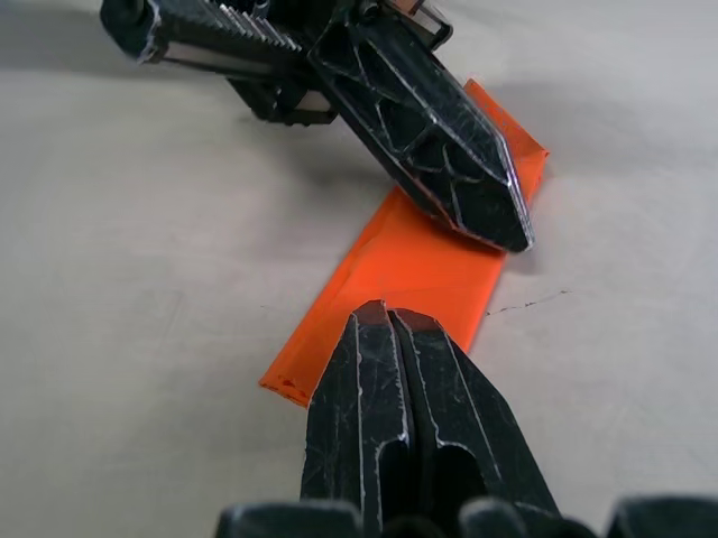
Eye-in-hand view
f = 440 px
farther from lens, the point at (553, 393) or the point at (410, 240) - The point at (410, 240)
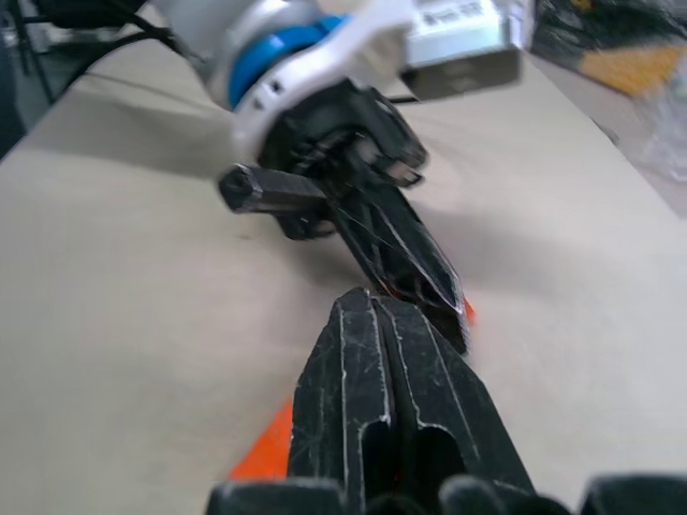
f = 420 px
farther from lens, the point at (39, 457) or the point at (365, 104) - The point at (365, 104)
